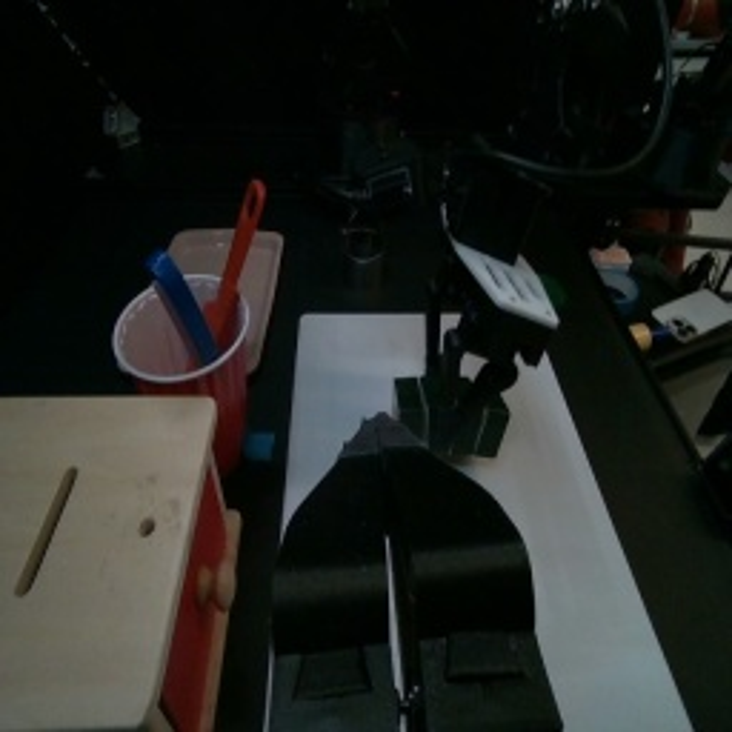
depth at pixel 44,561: 8.5 in
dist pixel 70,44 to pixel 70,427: 25.3 in
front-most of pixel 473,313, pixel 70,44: Pixel 473,313
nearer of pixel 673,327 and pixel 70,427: Pixel 70,427
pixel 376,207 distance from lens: 24.5 in
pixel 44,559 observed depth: 8.5 in
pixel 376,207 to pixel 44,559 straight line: 19.8 in
